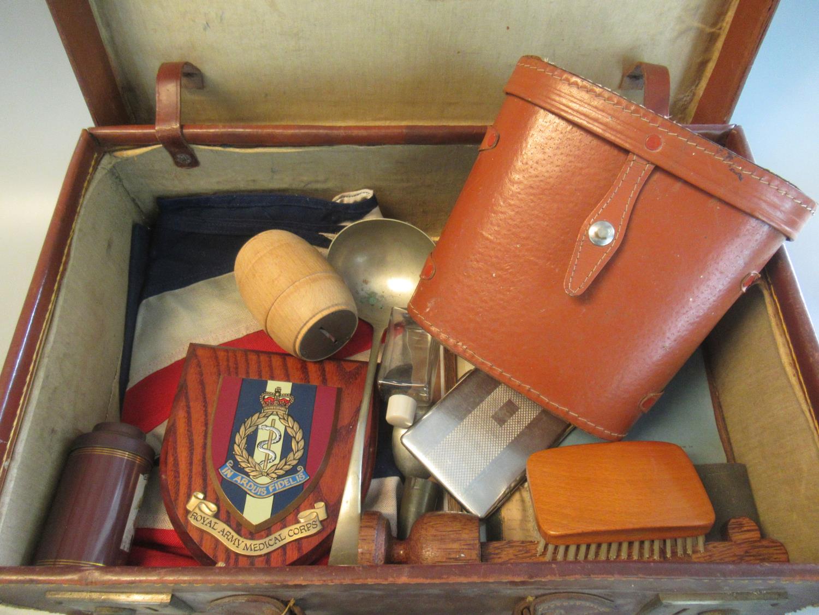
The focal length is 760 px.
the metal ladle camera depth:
0.601 metres
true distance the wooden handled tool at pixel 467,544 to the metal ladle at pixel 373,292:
0.223 metres
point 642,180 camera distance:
0.438 metres
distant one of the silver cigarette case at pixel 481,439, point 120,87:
point 120,87
